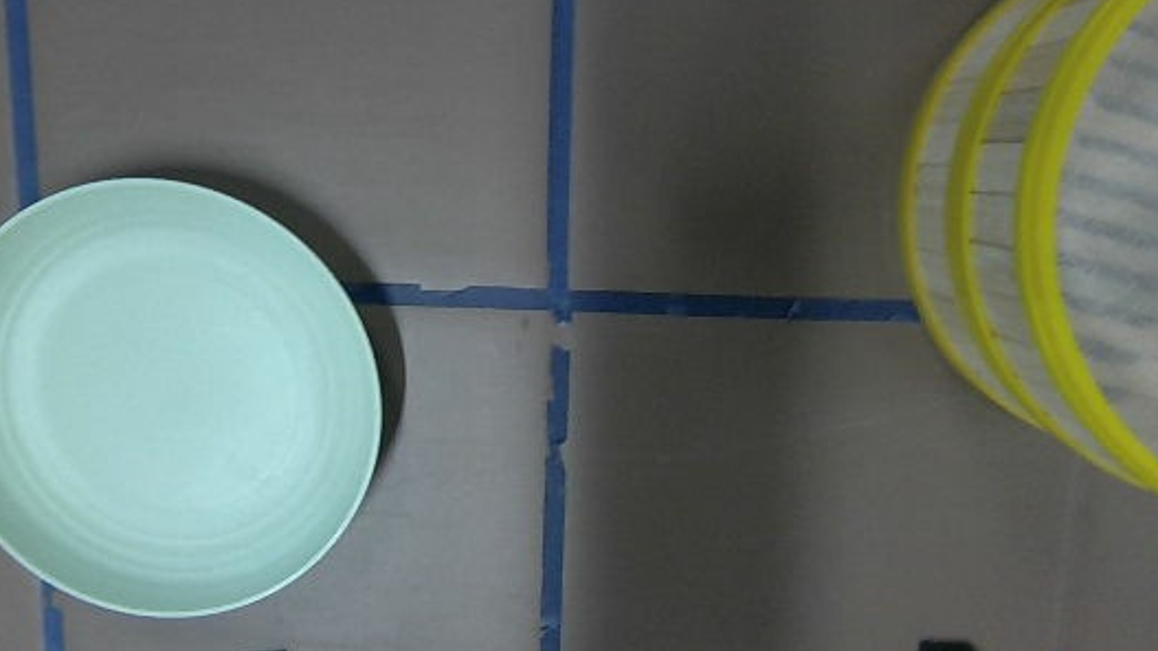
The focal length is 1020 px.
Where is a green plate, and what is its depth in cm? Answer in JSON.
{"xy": [157, 388], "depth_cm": 47.4}
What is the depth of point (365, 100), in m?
0.46
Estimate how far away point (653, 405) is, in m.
0.47
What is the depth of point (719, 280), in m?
0.46
